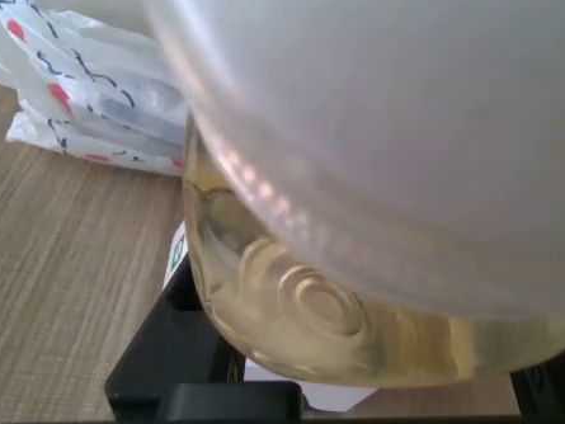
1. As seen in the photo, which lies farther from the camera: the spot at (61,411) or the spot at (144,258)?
the spot at (144,258)
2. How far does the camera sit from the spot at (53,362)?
187 mm
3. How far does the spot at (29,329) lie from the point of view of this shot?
191 mm
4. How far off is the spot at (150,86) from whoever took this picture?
229 mm
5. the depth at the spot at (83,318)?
202 mm
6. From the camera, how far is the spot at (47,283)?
205 mm
